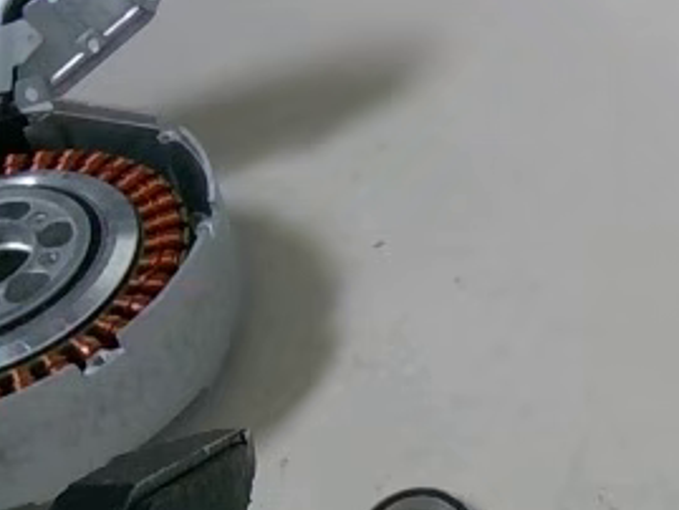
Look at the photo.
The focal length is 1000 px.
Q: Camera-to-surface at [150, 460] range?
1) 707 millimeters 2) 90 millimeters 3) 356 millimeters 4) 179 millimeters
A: 2
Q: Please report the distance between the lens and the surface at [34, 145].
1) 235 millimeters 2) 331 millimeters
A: 1
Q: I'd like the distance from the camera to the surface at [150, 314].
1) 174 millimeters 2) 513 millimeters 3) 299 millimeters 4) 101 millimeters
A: 1
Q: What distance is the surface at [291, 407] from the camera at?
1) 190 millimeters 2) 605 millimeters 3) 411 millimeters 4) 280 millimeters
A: 1
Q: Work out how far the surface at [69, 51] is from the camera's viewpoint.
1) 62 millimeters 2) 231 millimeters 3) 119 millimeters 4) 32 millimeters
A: 2
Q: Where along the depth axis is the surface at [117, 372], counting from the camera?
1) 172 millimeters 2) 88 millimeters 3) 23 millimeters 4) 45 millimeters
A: 1
